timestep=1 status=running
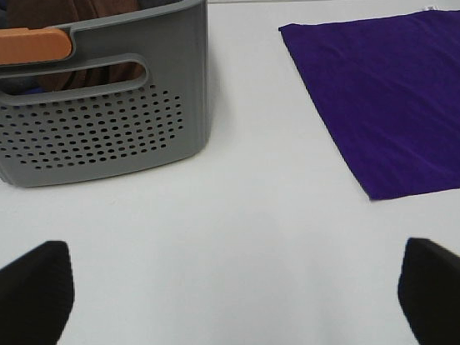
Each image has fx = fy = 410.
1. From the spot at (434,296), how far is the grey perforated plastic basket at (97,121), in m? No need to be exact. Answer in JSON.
{"result_m": 0.33}
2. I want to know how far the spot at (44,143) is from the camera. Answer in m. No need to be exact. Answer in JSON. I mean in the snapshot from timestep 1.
{"result_m": 0.38}
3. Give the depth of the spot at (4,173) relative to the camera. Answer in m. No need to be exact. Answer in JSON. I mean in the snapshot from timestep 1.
{"result_m": 0.40}
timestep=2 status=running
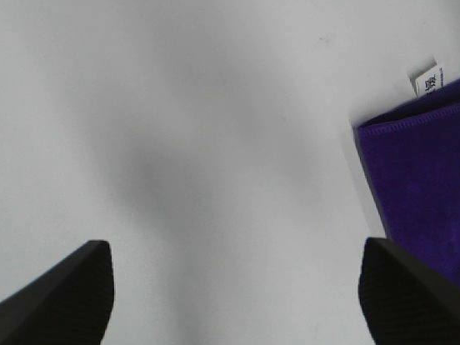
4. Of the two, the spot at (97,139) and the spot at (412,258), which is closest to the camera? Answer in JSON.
{"result": "spot at (412,258)"}
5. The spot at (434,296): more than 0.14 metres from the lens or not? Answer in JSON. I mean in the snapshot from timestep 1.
{"result": false}
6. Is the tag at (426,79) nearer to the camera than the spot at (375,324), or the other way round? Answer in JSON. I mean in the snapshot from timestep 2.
{"result": "spot at (375,324)"}
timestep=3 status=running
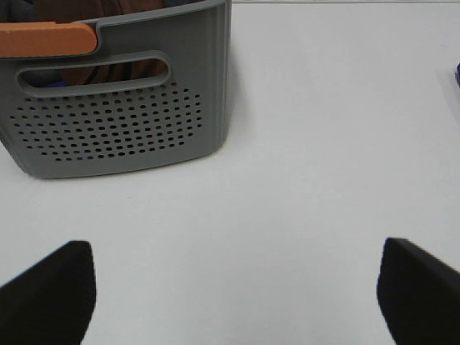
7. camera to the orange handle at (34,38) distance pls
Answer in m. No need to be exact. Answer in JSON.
{"result_m": 0.28}
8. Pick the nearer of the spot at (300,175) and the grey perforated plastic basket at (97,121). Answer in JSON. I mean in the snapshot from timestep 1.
{"result": "grey perforated plastic basket at (97,121)"}
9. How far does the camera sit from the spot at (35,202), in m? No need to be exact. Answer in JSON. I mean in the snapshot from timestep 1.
{"result_m": 0.42}
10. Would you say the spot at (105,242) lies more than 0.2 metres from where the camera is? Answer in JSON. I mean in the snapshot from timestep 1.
{"result": true}
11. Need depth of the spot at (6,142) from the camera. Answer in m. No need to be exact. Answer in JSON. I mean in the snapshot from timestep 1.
{"result_m": 0.37}
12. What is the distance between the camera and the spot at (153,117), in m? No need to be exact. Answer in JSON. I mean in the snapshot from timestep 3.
{"result_m": 0.39}
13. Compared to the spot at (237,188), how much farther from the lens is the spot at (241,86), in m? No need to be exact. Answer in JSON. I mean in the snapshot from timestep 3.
{"result_m": 0.10}
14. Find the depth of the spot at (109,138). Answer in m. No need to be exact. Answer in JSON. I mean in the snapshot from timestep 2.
{"result_m": 0.28}
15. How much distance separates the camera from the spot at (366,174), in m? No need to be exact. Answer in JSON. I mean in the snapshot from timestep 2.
{"result_m": 0.30}
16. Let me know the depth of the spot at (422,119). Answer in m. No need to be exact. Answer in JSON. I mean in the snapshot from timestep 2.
{"result_m": 0.29}
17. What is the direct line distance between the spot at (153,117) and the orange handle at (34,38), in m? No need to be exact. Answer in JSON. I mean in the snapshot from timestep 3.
{"result_m": 0.13}
